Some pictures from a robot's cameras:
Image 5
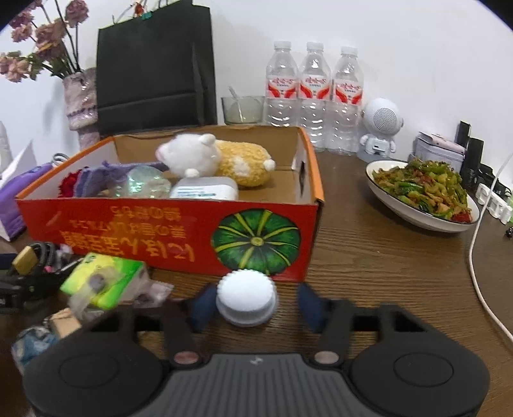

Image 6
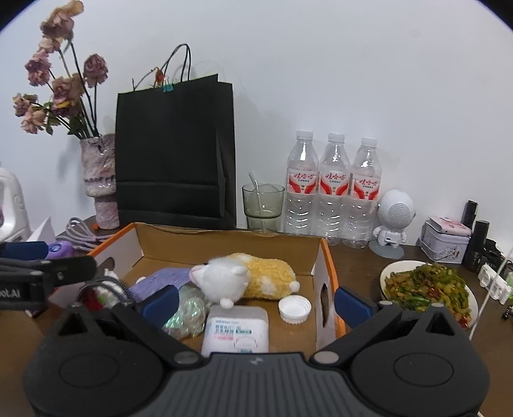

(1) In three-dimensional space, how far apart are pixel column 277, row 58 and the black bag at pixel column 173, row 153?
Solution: roughly 29.3 centimetres
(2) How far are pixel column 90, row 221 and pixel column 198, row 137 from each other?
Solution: roughly 45.2 centimetres
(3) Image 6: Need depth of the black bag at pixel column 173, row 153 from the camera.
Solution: roughly 41.6 centimetres
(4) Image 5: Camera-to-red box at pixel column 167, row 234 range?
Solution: roughly 16.1 centimetres
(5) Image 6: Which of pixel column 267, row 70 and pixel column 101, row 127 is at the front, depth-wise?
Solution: pixel column 267, row 70
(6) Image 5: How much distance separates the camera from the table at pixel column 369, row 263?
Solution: roughly 19.6 centimetres
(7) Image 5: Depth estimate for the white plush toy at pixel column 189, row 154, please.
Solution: roughly 22.0 centimetres
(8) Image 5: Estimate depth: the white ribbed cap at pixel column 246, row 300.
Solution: roughly 12.1 centimetres
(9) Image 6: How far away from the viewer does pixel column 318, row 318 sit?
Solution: roughly 27.7 centimetres
